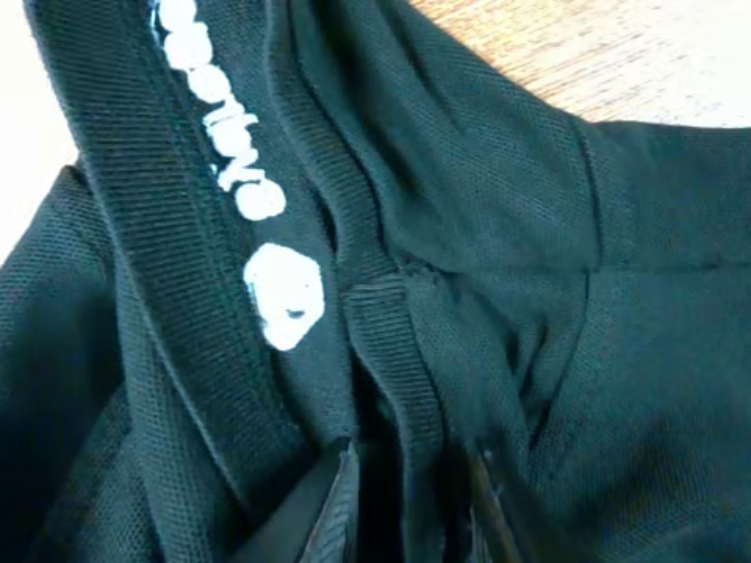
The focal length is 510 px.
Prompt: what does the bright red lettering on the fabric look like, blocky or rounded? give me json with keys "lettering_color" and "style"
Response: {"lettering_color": "white, not red", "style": "rounded"}

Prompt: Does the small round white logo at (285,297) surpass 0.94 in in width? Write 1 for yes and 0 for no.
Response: 0

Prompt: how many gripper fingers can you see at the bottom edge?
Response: two fingers

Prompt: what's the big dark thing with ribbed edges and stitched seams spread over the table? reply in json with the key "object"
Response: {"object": "a dark piece of clothing"}

